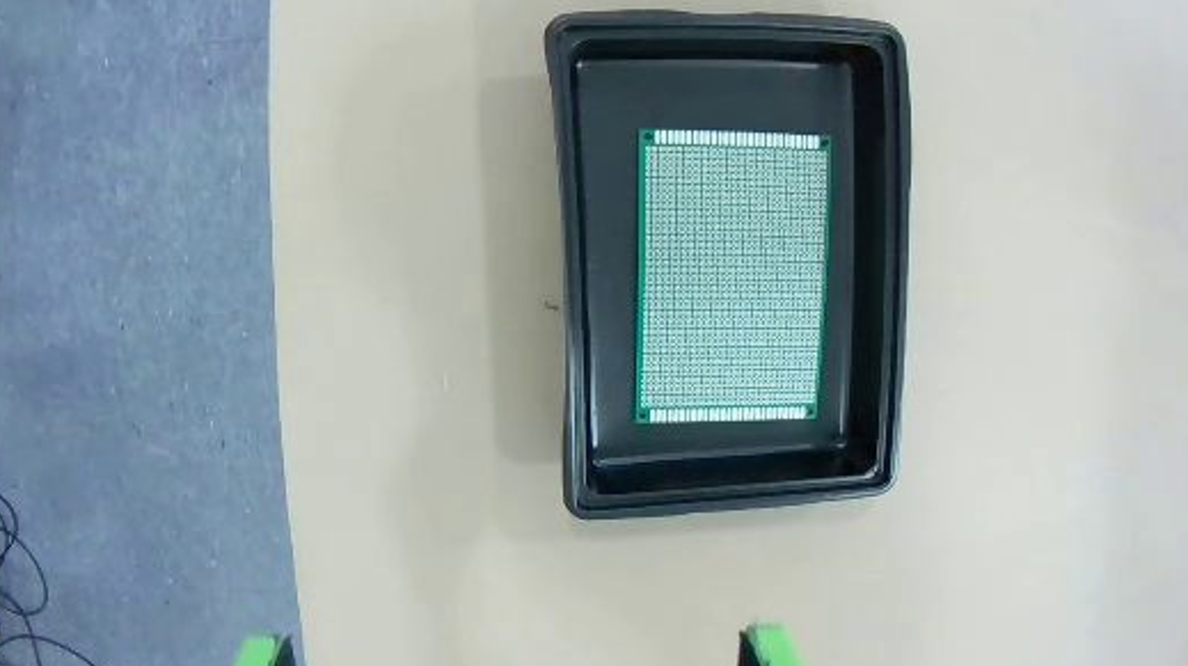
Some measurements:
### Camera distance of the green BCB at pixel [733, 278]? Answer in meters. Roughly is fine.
Around 0.32 meters

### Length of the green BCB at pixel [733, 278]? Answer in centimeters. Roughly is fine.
Around 12 centimeters

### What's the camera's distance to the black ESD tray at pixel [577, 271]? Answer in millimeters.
Around 291 millimeters

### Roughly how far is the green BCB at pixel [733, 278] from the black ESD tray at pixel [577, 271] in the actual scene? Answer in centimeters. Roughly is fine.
Around 7 centimeters

